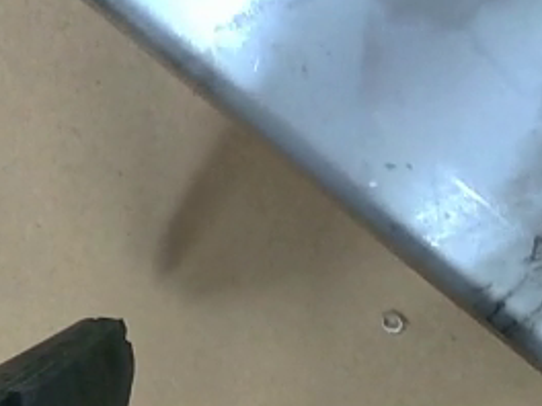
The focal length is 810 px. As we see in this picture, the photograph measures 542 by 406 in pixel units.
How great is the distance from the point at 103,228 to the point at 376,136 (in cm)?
6.1

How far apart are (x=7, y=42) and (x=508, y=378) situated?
11.5 cm

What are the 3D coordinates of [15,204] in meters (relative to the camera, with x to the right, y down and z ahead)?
(-0.051, 0.000, 0.172)

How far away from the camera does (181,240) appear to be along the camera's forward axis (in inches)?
6.45

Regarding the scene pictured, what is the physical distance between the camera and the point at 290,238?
0.512 ft

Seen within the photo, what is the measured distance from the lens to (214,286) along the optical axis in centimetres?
16.8

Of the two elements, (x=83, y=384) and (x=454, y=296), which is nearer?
(x=83, y=384)

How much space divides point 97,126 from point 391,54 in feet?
0.188

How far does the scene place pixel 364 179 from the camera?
14.6cm

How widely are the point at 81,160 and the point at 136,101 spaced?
0.019m

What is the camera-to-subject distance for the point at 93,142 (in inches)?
6.22

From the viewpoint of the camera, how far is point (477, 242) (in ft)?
0.478

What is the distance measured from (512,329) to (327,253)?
0.039 metres

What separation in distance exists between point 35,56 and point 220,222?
4.4cm

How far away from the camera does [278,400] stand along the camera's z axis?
0.180 m

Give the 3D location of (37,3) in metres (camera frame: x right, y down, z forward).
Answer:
(-0.039, -0.034, 0.146)

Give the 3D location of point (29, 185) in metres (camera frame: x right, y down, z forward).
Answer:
(-0.047, -0.003, 0.168)

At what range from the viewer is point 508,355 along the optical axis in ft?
0.512

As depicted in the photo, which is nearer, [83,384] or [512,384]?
[83,384]

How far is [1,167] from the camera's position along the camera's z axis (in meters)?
0.167
